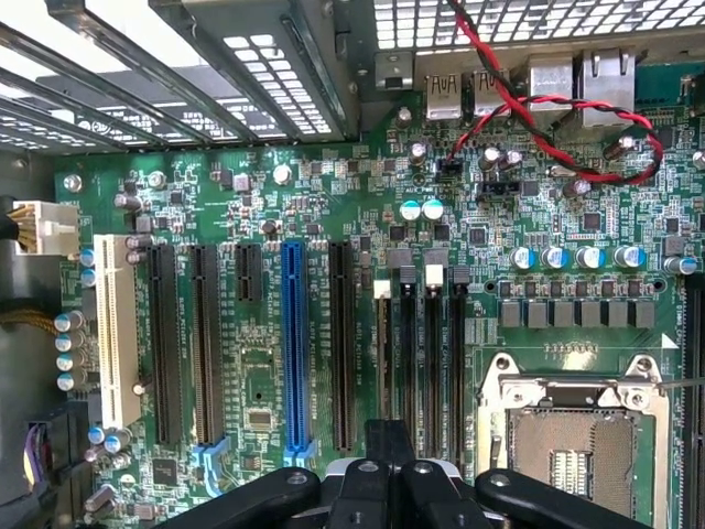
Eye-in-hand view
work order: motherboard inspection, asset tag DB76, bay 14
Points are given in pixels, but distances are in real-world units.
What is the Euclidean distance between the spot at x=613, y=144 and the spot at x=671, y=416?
11.4 centimetres

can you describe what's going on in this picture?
it's a top-down view of a green computer motherboard mounted inside a metal case, with long slots, capacitors and a processor socket on it. a black gripper reaches in from the bottom edge, and a few wires are visible around the board.

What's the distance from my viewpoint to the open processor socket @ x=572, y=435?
18.1 centimetres

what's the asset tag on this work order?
it's DB76

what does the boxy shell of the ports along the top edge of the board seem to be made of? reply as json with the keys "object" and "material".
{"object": "port shell", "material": "metal"}

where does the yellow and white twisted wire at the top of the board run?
the twisted wire at the top is actually red and black, and it loops over the area near the metal ports.

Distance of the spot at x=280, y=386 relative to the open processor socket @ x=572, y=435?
12.7 centimetres

